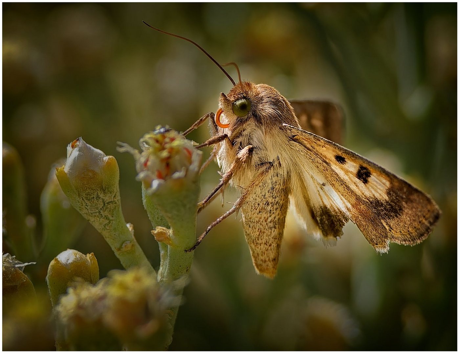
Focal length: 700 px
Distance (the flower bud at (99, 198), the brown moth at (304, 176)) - 2 centimeters.
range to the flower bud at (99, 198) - 5 centimeters.
